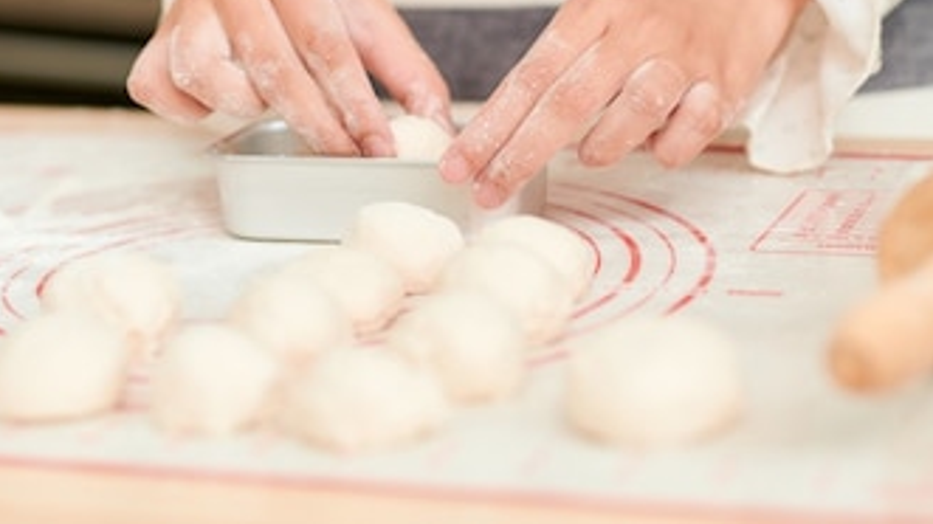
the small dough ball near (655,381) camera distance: 1.3 meters.
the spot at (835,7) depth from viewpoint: 1.7 meters.
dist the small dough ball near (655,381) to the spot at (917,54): 0.6 meters.
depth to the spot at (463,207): 1.6 meters.
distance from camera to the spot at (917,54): 1.9 meters.
